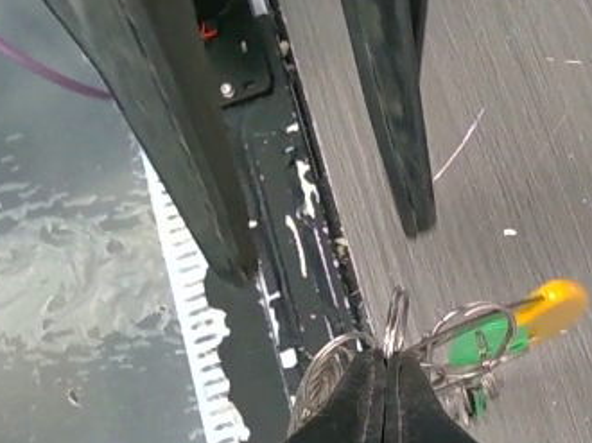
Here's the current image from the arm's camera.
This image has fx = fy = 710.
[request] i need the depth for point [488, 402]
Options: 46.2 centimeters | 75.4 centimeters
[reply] 46.2 centimeters
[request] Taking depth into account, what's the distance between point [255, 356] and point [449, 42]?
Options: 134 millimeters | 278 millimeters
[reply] 278 millimeters
